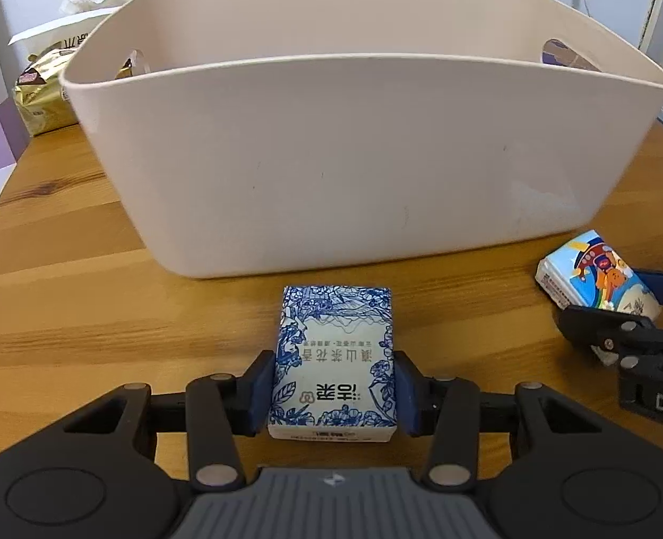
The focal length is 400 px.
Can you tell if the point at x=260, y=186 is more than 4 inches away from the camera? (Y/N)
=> Y
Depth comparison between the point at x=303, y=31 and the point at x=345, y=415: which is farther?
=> the point at x=303, y=31
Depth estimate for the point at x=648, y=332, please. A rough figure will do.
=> 5 inches
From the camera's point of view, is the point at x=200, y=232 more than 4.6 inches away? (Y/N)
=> Y
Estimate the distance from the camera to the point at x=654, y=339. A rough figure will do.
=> 4 inches
